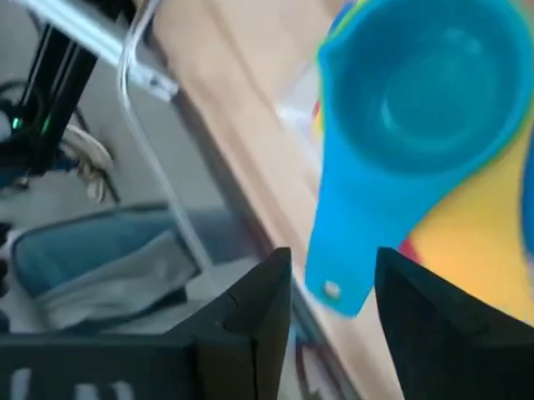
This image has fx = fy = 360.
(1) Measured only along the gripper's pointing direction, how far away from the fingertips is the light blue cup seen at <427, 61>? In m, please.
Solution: 0.048 m
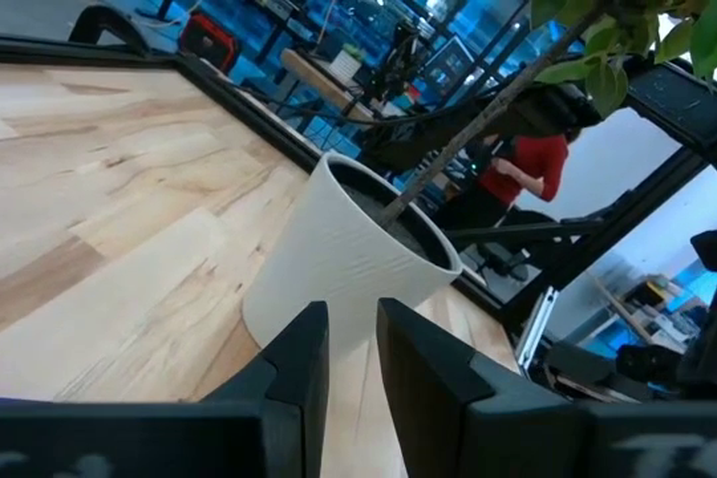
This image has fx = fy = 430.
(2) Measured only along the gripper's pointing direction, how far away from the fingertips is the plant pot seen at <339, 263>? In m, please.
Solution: 0.162 m
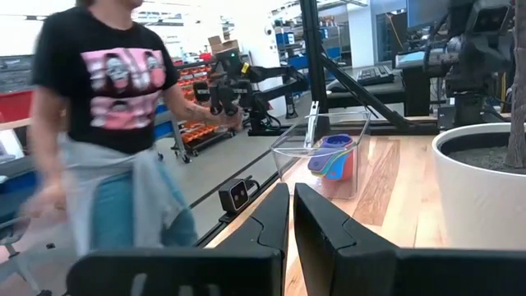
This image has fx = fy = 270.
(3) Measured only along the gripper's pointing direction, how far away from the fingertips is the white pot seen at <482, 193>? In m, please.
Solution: 0.097 m
